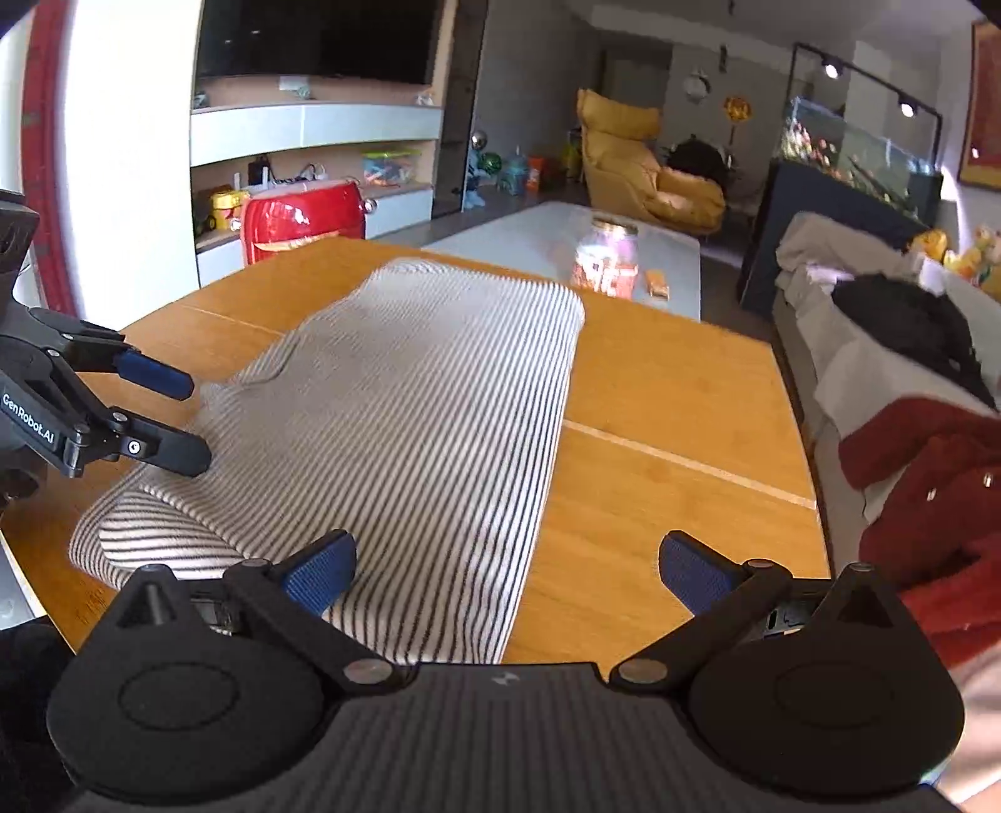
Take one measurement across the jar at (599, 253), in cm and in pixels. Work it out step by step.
Physical size: about 11.3 cm
Endpoints: (576, 247), (638, 263)
Apparent size = sqrt((638 - 576)^2 + (263 - 247)^2) = 64 px
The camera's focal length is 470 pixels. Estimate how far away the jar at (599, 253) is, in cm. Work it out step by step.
Depth = focal length * physical size / apparent size = 470 * 11.3 / 64 = 83.0 cm
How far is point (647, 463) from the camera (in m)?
0.28
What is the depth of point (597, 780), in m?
0.04
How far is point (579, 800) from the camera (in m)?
0.04
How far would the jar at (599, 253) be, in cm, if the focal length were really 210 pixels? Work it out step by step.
Depth = focal length * physical size / apparent size = 210 * 11.3 / 64 = 37.1 cm
